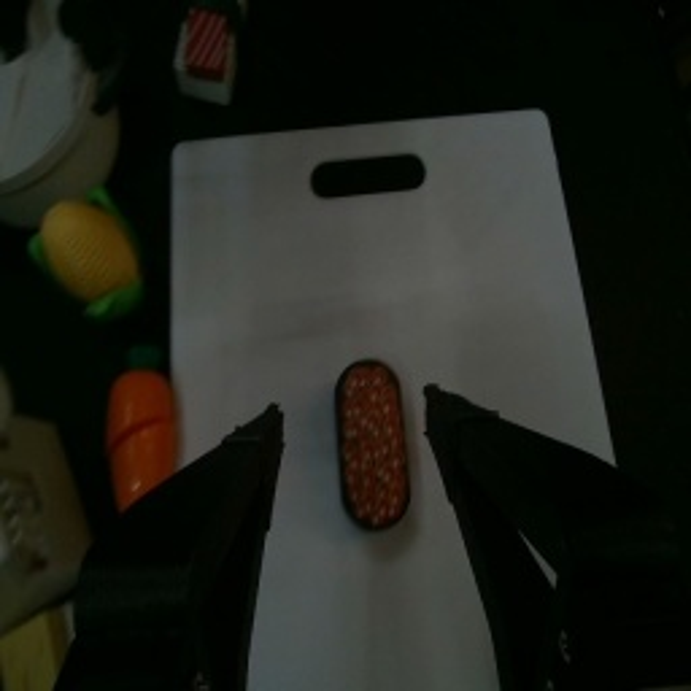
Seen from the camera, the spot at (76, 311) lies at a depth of 228mm.
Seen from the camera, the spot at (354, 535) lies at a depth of 208mm.
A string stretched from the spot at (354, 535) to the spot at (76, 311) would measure 174mm.
